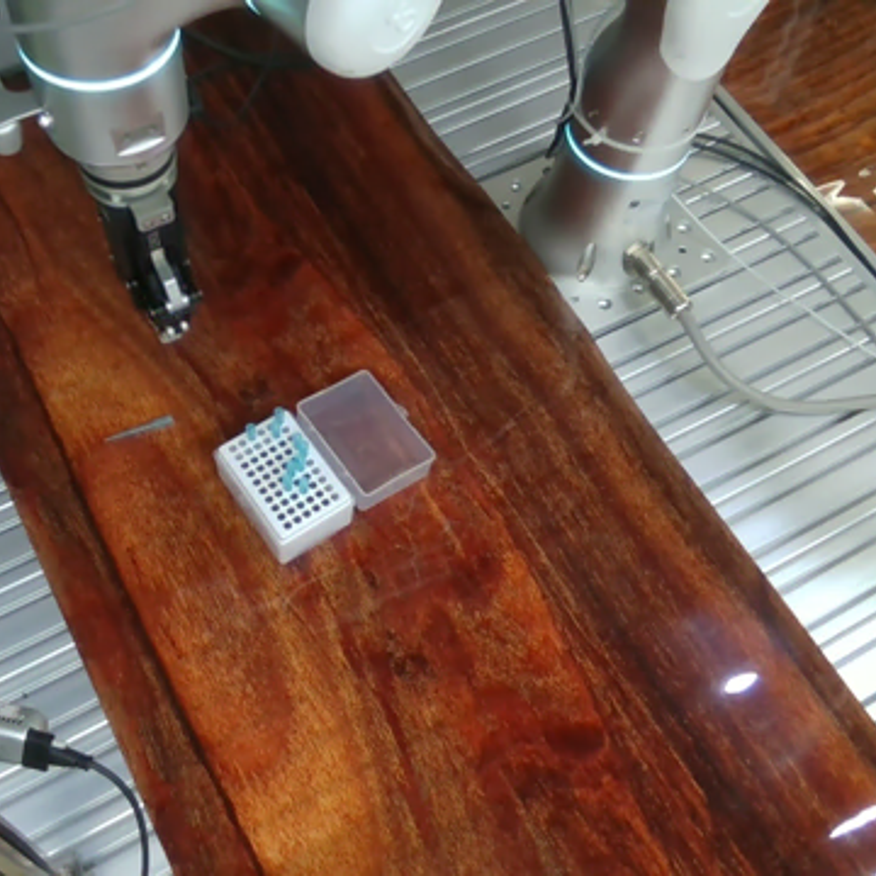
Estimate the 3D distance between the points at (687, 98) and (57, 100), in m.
0.57
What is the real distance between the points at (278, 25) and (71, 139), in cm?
16.4
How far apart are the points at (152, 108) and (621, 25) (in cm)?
46.4
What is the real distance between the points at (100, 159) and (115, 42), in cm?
9.8
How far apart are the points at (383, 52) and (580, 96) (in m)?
0.47
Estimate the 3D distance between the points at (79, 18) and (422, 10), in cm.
19.6
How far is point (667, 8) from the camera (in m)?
0.90
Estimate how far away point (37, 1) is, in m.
0.63
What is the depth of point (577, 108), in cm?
106.9
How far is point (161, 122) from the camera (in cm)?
72.9
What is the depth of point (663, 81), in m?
0.97
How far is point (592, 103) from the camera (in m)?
1.04
